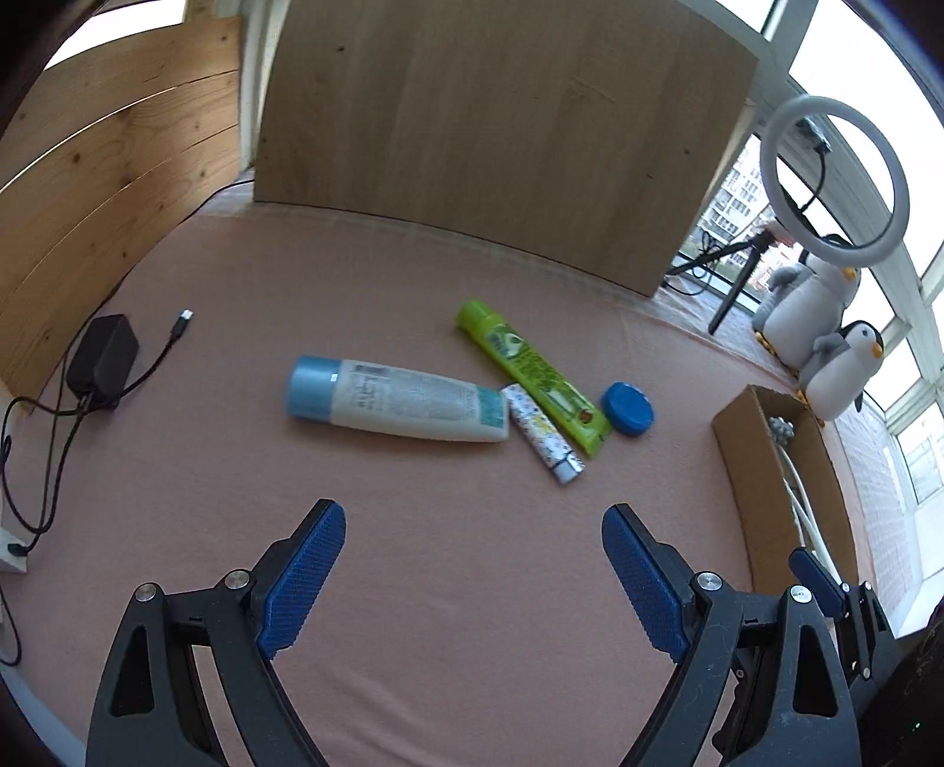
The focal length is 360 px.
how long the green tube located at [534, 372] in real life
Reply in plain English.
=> It's about 155 millimeters long.
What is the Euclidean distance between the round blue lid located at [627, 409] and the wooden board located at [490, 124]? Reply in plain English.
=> Straight line: 322 millimeters.
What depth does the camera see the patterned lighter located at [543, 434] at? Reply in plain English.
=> It's roughly 248 millimeters from the lens.
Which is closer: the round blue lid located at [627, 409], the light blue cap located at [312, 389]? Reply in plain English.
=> The light blue cap is closer to the camera.
